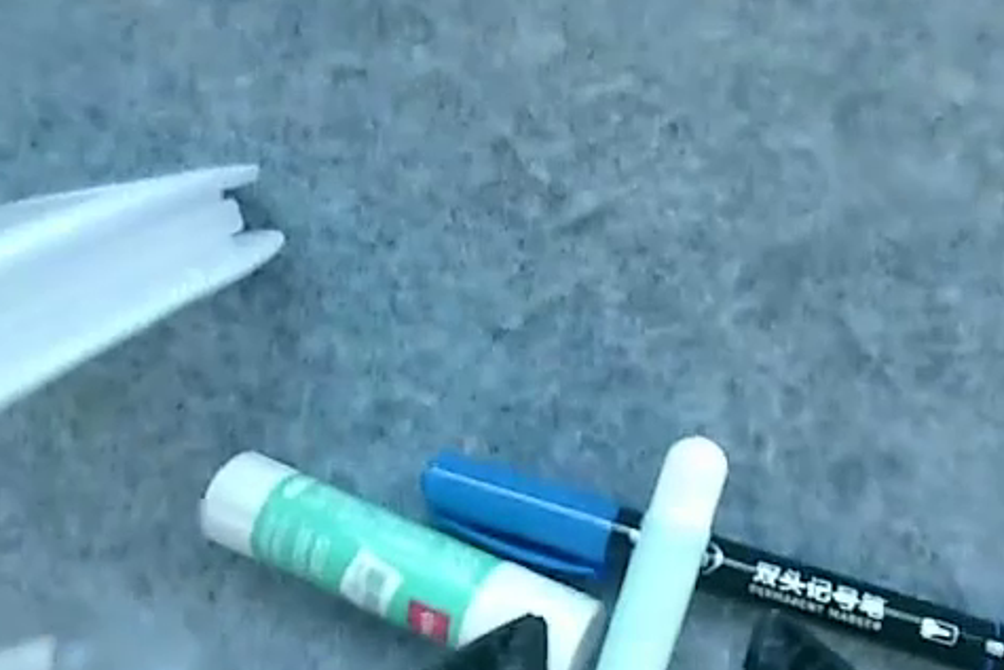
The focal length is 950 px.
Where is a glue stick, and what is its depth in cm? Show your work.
Location: (373, 567)
Opposite edges: (209, 482), (589, 654)
Apparent size = sqrt((589 - 209)^2 + (654 - 482)^2) = 417 px
True size ≈ 8.3 cm
Distance from the camera = focal length * true size / apparent size = 950 * 8.3 / 417 = 18.9 cm
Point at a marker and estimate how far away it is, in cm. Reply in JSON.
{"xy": [764, 580], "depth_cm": 17.3}
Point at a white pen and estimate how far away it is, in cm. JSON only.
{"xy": [626, 635], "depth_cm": 16.9}
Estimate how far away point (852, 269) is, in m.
0.179
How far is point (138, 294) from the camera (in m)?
0.175
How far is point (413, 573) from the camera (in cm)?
17.9
